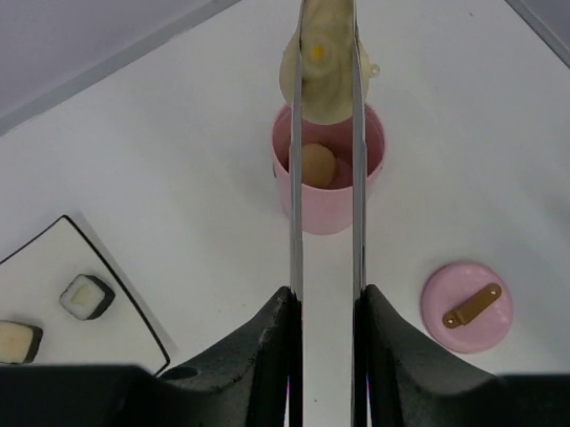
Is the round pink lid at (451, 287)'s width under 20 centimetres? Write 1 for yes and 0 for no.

1

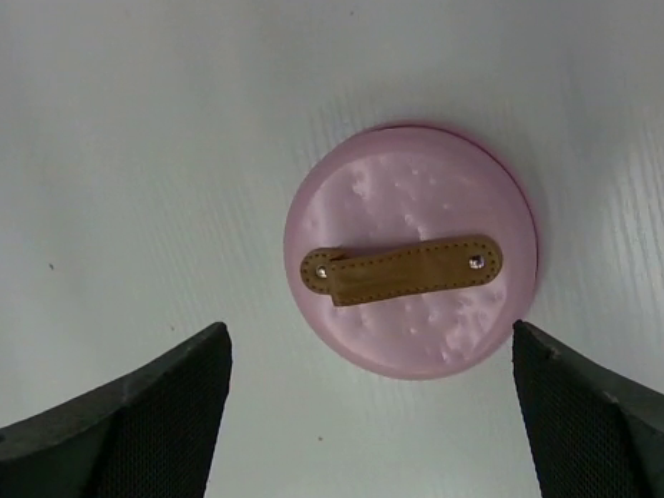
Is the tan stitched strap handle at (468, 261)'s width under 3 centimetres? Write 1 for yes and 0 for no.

1

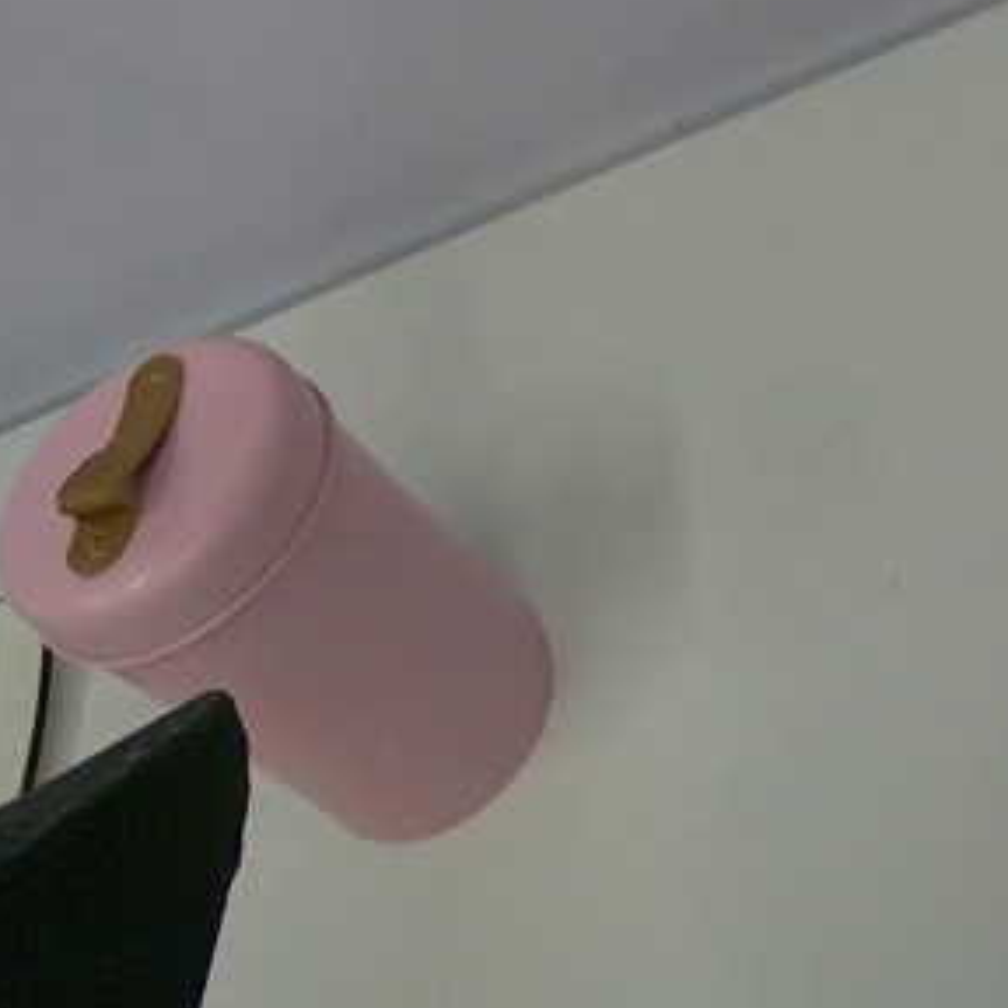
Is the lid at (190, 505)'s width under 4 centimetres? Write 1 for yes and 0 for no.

0

